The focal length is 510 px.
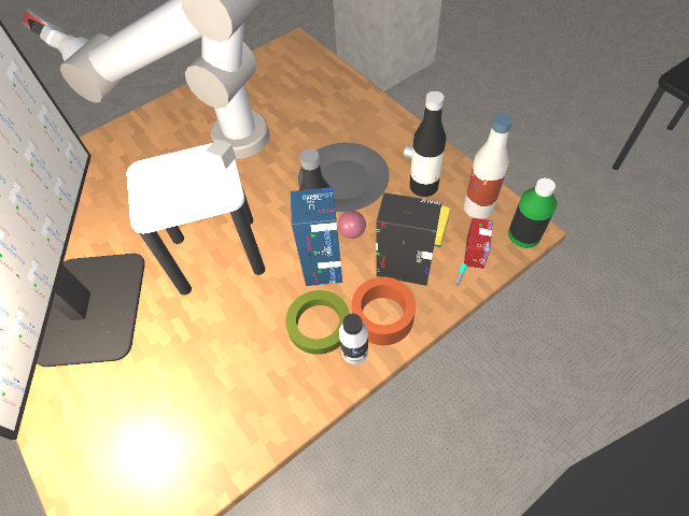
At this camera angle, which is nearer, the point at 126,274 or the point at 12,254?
the point at 12,254

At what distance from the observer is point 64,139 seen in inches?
34.79

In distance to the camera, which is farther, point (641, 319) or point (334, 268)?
point (641, 319)

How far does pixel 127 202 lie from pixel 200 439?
21.20 inches

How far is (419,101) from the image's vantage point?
2.486 meters

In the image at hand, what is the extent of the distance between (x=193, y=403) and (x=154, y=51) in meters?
0.647

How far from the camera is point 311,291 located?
91.0 cm

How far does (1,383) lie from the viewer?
26.53 inches

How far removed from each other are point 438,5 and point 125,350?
7.083 feet

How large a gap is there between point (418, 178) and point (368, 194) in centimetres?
10.6

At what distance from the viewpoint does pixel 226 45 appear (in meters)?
0.900

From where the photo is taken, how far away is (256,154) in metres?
1.131

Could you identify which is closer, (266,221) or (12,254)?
(12,254)

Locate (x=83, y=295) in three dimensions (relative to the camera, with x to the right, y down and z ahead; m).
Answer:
(-0.473, 0.067, 0.921)

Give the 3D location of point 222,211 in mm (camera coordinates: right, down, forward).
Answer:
(-188, -72, 782)

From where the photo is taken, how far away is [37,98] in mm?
814

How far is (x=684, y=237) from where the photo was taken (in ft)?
6.549
